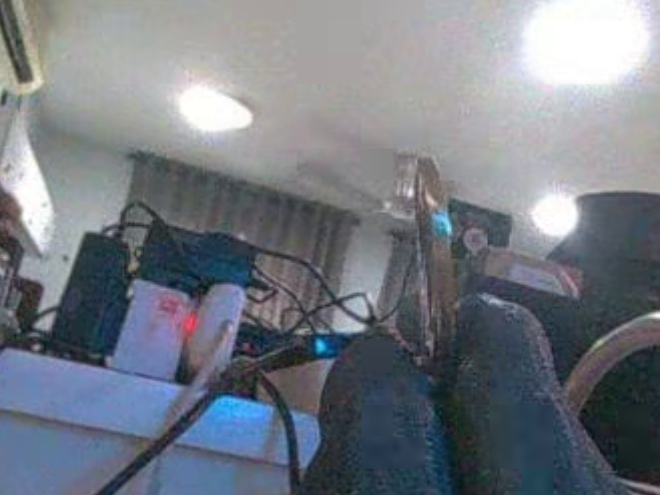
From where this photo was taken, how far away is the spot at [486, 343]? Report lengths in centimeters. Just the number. 8.7
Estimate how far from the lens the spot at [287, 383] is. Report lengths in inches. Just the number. 20.4
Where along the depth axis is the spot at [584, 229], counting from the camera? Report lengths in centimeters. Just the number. 76.0
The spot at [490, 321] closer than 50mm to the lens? No
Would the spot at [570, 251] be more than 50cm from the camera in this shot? Yes
